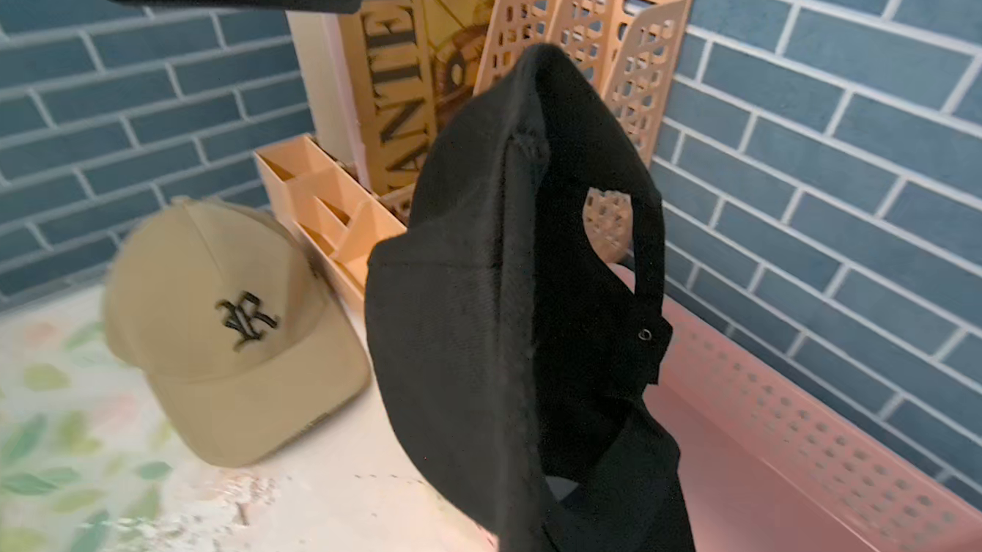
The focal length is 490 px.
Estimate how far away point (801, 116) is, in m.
0.42
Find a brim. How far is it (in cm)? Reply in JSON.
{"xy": [237, 416], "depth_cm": 42.8}
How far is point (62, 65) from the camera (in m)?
0.50
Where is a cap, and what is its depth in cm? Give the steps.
Location: (222, 312)
Opposite edges: (149, 218), (300, 432)
Span in pixels = sqrt((300 - 149)^2 + (432 - 218)^2) = 262 px
Real span: about 22.5 cm
Distance from the camera = focal length * real span / span in pixels = 490 * 22.5 / 262 = 42.1 cm
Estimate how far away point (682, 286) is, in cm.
60.6
